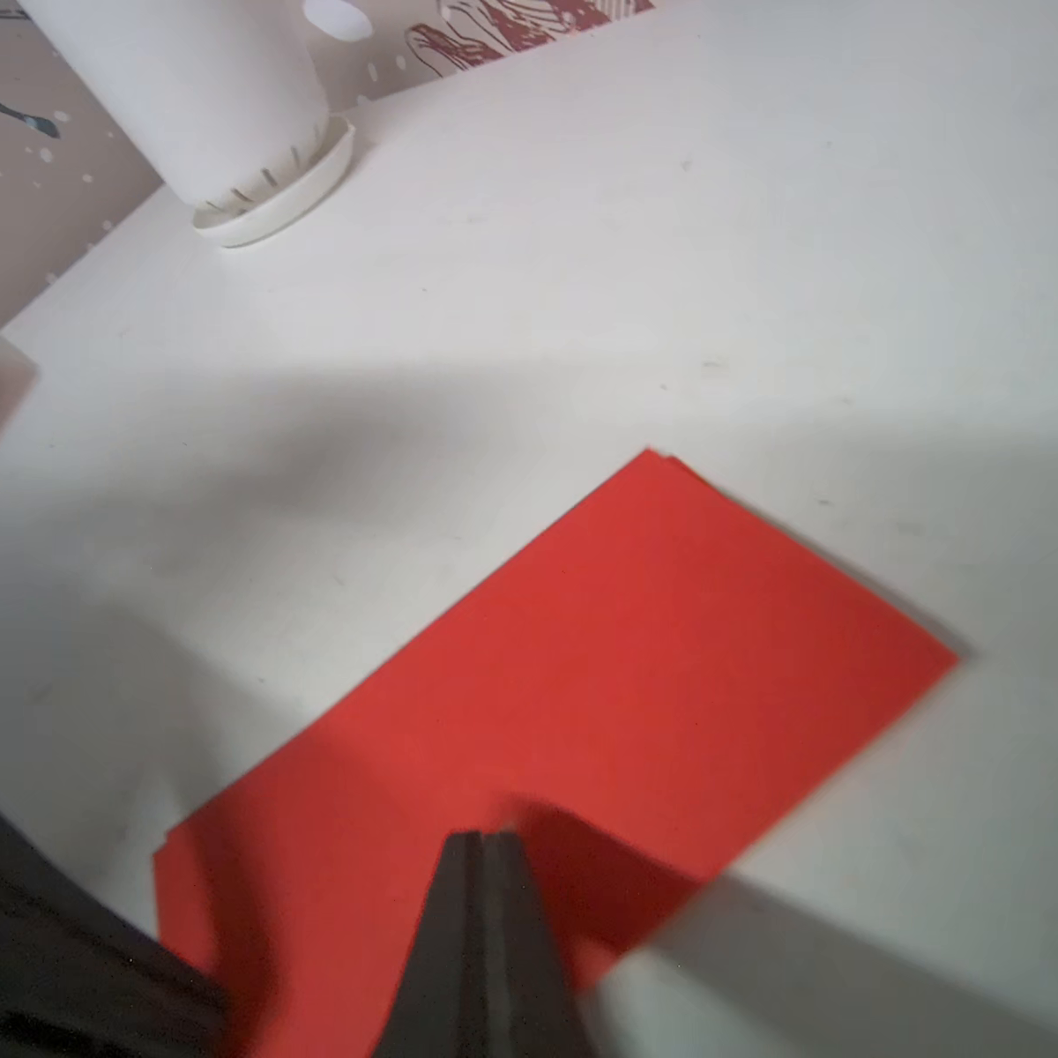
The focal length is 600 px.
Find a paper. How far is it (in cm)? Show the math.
Location: (666, 670)
Edge pixels: (418, 637), (654, 930)
Apparent size = sqrt((654 - 418)**2 + (930 - 637)**2) = 376 px
Real size ~ 6.9 cm
Distance = focal length * real size / apparent size = 600 * 6.9 / 376 = 11.0 cm
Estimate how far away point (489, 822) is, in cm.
10.8
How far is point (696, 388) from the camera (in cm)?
15.2
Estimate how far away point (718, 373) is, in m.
0.15
